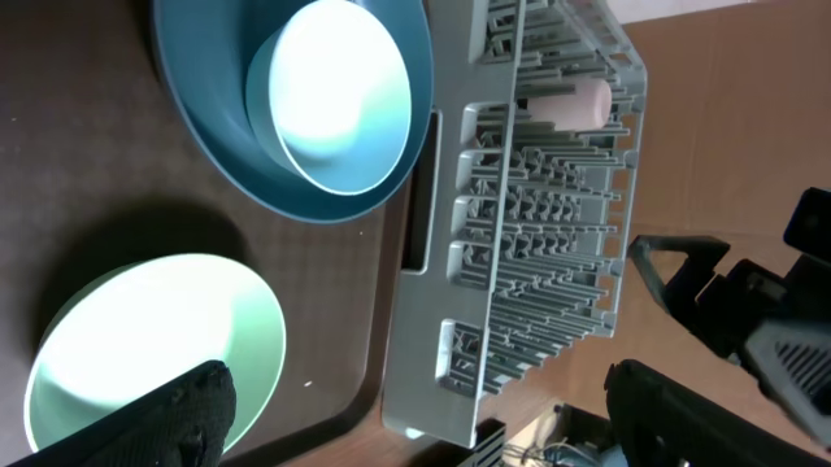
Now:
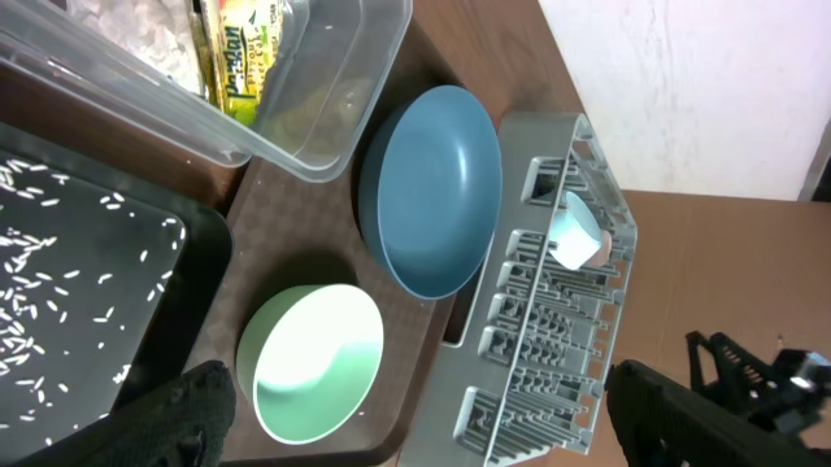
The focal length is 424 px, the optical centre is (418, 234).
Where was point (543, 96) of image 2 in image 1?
out of view
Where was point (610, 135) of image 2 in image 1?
out of view
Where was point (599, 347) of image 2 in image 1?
[614, 221]
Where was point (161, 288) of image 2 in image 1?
out of view
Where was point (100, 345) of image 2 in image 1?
out of view
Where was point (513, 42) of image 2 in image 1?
out of view
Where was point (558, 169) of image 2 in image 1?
[515, 5]
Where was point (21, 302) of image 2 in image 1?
out of view
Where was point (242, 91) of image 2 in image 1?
out of view
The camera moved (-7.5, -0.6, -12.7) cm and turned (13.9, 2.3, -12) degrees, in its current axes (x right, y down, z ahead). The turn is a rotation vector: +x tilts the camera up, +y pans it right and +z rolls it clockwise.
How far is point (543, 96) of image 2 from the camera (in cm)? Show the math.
In image 1: out of view, so can't triangulate
Depth by eye ≈ 65.4 cm
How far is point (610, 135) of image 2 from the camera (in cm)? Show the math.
In image 1: out of view, so can't triangulate
Depth by eye ≈ 86.4 cm
